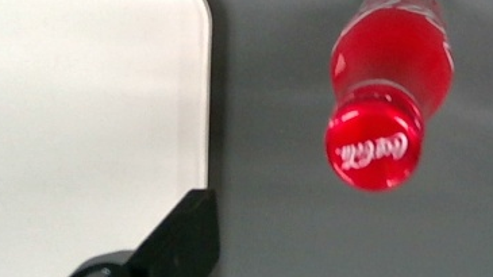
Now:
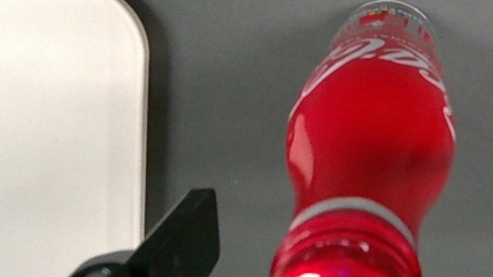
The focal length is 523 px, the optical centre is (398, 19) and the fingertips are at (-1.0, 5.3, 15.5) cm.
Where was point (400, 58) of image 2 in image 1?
[413, 9]
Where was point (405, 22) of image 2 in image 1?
out of view
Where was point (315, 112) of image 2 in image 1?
[350, 42]
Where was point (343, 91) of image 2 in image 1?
[369, 27]
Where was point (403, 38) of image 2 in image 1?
[415, 0]
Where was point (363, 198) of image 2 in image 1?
[384, 81]
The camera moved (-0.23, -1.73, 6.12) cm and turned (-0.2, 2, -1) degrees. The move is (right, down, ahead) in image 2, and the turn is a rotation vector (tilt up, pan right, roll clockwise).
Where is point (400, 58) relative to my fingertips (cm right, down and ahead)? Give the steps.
Match in image 1: (413, 9)
Lens distortion: small
With the camera's turn undone = (413, 9) rotated by (0.2, -2, 1) degrees = (395, 7)
Shift in y = 7 − 58 = -51 px
Pixels from centre = 7 − 19 = -12 px
Depth = (focal length × move down − pixels from centre × move ahead) / shift = (523 × (-1.73) − (-12) × 6.12) / (-51) = (-904.79 − (-73.44)) / (-51) = -831.35 / (-51) = 16.3 cm
Right of the camera = (x − centre x) × depth / focal length = (400 − 398) × 16.3 / 523 = 0.1 cm
Down from the camera = (y − centre y) × depth / focal length = (58 − 19) × 16.3 / 523 = 1.2 cm
From the fingertips = (right, down, depth) − fingertips = (0.1, 1.2, 16.3) − (-1.0, 5.3, 15.5) = (1.1, -4.1, 0.8) cm
Between the fingers? no
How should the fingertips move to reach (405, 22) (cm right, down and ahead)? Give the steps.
Match in image 1: out of view, so can't triangulate
Depth by eye ≈ 22.9 cm
Right of the camera = (x − centre x) × depth / focal length = (405 − 398) × 22.9 / 523 = 0.3 cm
Down from the camera = (y − centre y) × depth / focal length = (22 − 19) × 22.9 / 523 = 0.1 cm
From the fingertips = (right, down, depth) − fingertips = (0.3, 0.1, 22.9) − (-1.0, 5.3, 15.5) = (1.3, -5.2, 7.4) cm
Between the fingers? no
